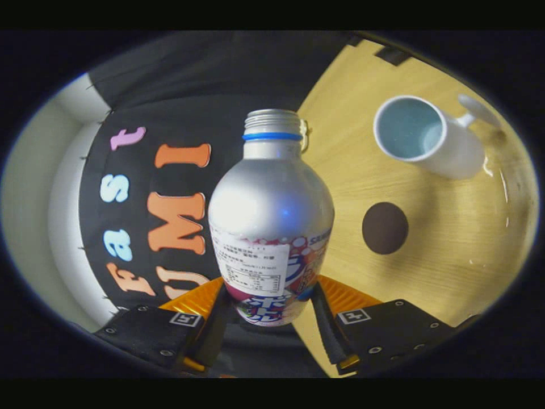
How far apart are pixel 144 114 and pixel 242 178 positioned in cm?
94.9

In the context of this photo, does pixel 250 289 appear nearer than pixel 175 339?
No

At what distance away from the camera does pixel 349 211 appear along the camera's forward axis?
28.1 cm

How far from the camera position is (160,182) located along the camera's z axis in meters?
0.675

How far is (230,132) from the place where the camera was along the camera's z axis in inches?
28.05

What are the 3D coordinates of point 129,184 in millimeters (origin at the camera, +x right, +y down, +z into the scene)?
(-634, -112, 645)

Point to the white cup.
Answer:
(428, 136)

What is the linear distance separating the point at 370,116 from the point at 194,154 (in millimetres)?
678

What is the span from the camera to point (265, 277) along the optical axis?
0.087 meters

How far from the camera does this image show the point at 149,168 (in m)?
0.662

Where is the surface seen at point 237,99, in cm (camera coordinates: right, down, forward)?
(-14.5, -53.2, 68.8)

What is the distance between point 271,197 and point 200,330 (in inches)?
3.17

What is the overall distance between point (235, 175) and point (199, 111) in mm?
805

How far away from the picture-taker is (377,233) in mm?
212

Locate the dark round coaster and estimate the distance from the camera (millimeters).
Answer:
(385, 227), 198 millimeters

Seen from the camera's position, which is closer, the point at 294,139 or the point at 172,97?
the point at 294,139

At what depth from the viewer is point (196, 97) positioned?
663 mm

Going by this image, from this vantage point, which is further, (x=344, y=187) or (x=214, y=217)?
(x=344, y=187)

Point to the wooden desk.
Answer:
(440,272)

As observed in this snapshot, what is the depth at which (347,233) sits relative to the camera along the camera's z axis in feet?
0.935

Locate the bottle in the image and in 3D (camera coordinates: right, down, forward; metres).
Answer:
(271, 216), at (-0.001, 0.005, 0.075)
